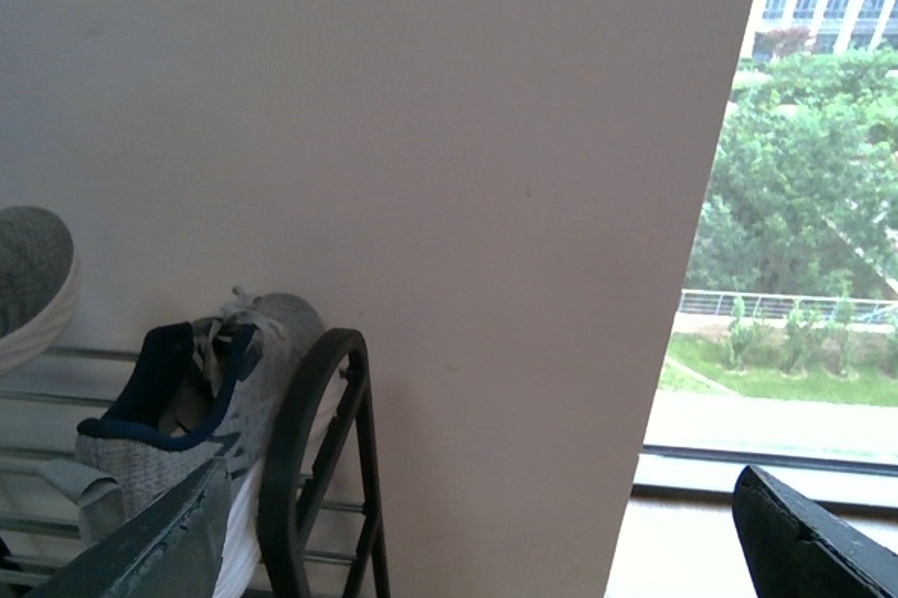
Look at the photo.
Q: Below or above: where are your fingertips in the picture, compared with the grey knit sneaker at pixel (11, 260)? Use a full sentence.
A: The fingertips appear below the grey knit sneaker at pixel (11, 260) in the picture.
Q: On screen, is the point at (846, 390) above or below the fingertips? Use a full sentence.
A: In the image, the point at (846, 390) is above the fingertips.
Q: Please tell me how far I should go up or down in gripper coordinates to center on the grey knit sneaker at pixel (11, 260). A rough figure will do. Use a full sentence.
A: The TCP, moving up or down in gripper coordinates to center on the grey knit sneaker at pixel (11, 260), needs to go 3 inches down.
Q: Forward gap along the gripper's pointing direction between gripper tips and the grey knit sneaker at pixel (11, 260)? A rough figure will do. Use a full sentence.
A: Moving straight along its axis, the tool tip reaches the level of the grey knit sneaker at pixel (11, 260) after 11 inches.
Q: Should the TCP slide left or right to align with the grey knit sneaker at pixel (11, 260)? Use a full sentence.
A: Relative to my fingers, the grey knit sneaker at pixel (11, 260) is on my left.
